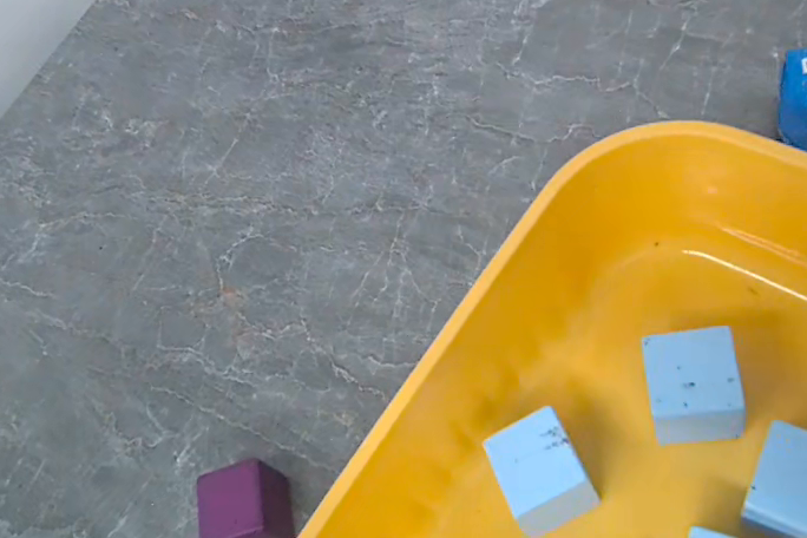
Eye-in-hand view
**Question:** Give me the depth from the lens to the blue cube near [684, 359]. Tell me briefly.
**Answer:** Depth: 10.9 inches.

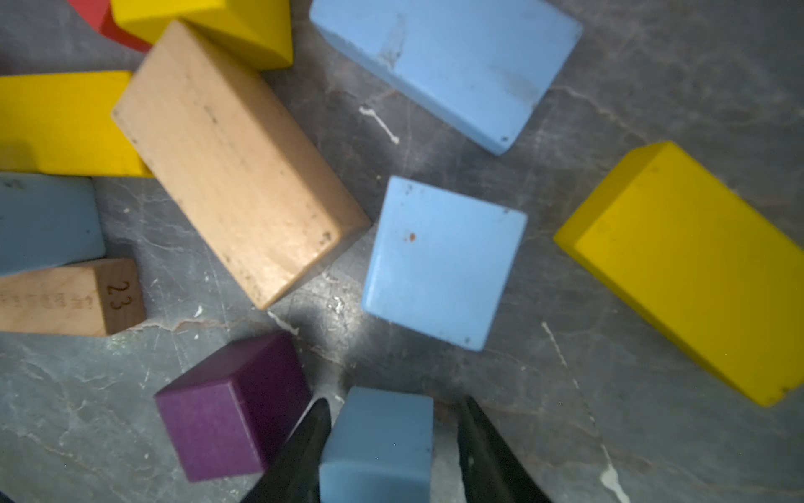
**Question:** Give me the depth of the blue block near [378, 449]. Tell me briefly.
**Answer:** Depth: 3.0 inches.

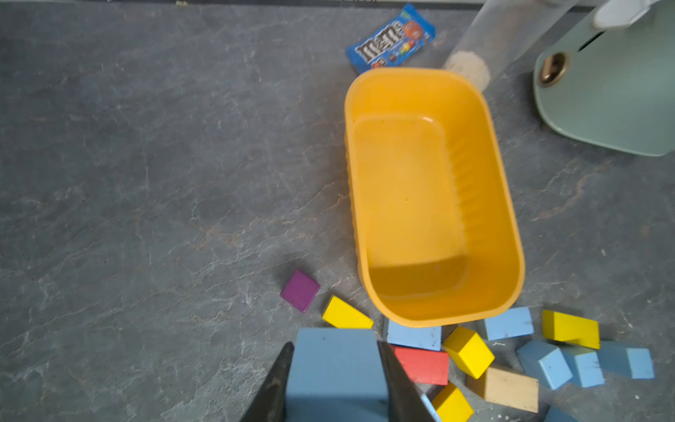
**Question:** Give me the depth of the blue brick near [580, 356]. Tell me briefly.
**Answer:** Depth: 10.1 inches.

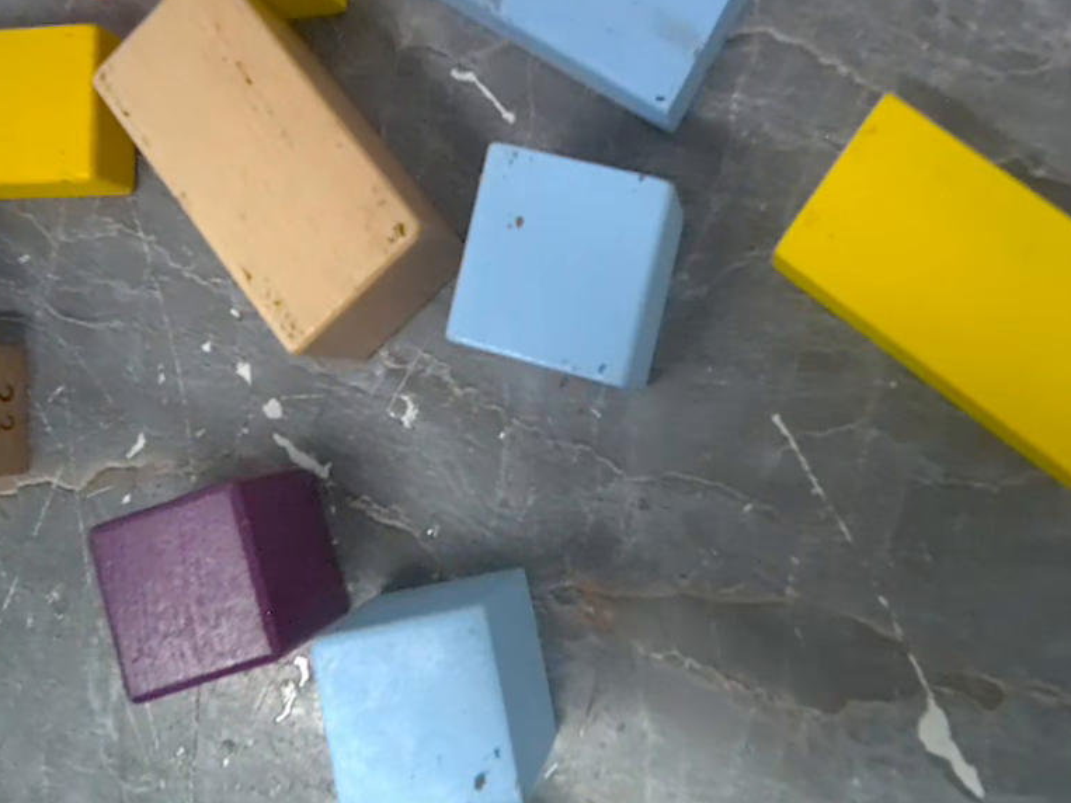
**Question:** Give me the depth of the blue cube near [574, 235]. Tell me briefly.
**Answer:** Depth: 5.6 inches.

